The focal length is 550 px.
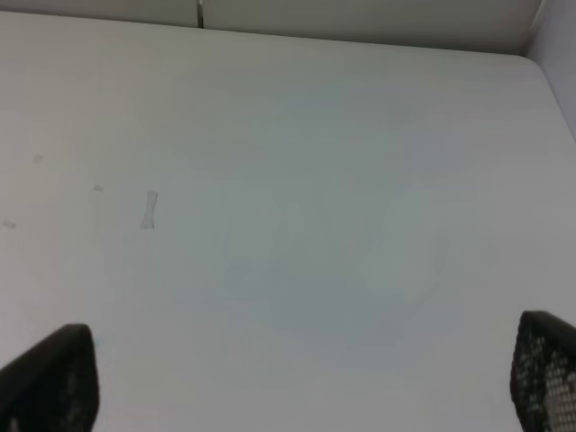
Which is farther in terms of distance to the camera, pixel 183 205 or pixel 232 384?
pixel 183 205

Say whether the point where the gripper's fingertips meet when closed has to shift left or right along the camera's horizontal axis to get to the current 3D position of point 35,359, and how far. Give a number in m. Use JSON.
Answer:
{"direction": "left", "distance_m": 0.049}

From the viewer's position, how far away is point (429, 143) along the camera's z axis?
1.855 feet

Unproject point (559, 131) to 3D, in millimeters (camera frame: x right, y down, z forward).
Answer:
(290, -91, 598)

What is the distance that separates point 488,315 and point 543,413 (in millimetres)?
340

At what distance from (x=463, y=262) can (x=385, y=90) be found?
235mm

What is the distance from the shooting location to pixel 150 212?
0.474 m

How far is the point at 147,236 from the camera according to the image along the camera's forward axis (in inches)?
18.03

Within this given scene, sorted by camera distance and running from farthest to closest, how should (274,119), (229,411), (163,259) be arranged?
(274,119) > (163,259) > (229,411)

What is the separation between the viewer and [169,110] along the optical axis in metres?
0.558

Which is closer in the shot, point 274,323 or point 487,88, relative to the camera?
point 274,323

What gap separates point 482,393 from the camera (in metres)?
0.395

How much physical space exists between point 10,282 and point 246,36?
38.9 centimetres

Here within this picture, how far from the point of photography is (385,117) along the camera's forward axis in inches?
23.03

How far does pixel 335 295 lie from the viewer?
436 mm

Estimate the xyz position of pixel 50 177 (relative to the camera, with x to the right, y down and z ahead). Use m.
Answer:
(-0.212, -0.034, 0.487)

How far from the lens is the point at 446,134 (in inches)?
22.69

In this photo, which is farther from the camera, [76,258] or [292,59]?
[292,59]

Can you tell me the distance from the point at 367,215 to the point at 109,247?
8.78 inches

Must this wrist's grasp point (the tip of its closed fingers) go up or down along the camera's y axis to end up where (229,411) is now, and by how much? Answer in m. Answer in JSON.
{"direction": "down", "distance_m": 0.102}

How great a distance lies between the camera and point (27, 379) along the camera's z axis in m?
0.097

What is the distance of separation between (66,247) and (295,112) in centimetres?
26.4

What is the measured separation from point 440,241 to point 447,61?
28.1 centimetres

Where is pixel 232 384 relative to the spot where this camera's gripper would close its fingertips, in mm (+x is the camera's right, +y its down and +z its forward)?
(-43, 87, 263)

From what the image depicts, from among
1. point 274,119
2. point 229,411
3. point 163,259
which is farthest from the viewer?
point 274,119

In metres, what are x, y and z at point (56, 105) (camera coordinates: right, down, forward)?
(-0.231, -0.109, 0.545)

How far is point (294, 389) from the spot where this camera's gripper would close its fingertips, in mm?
279
